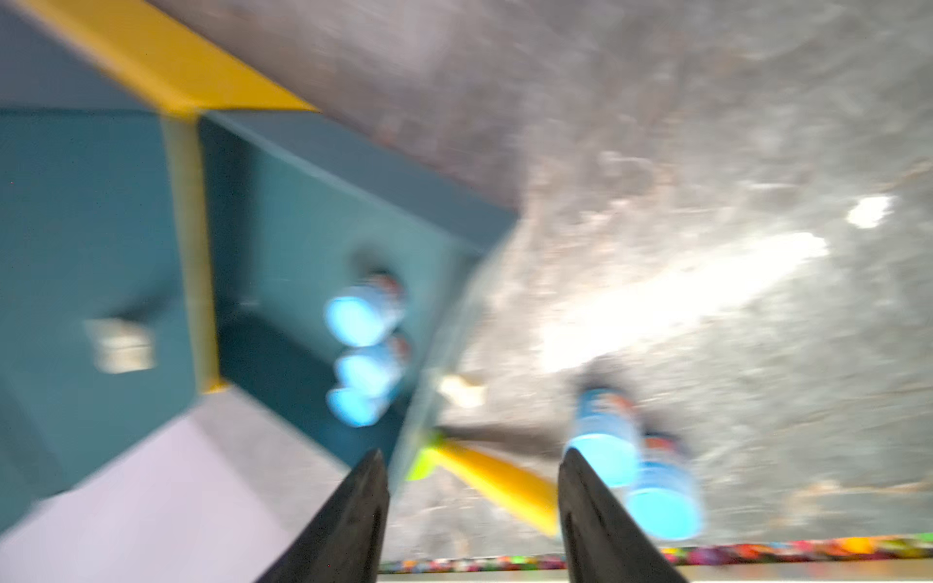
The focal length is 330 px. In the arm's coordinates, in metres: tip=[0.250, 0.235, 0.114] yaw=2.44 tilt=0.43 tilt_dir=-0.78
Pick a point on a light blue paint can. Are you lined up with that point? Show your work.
Light blue paint can: pixel (607, 430)
Spot straight below the gripper: (549, 307)
Offset right in the picture ≈ 0.039 m
Offset up in the picture ≈ -0.042 m
Picture right, in the arm's axes = (cos(yaw), sin(yaw)) = (cos(2.44), sin(2.44)) = (-0.764, 0.645)
Picture up, in the arm's axes = (-sin(yaw), cos(yaw)) = (-0.645, -0.764)
Move = offset right × picture right + offset up × picture up = 0.039 × (-0.764, 0.645) + (-0.042) × (-0.645, -0.764) = (-0.003, 0.057) m
New position = tip + move = (0.250, 0.235) + (-0.003, 0.057) = (0.247, 0.292) m
Distance to move = √((-0.003)² + 0.057²) = 0.057 m
Lined up (within 0.02 m)? 0.057 ≥ 0.02, so no
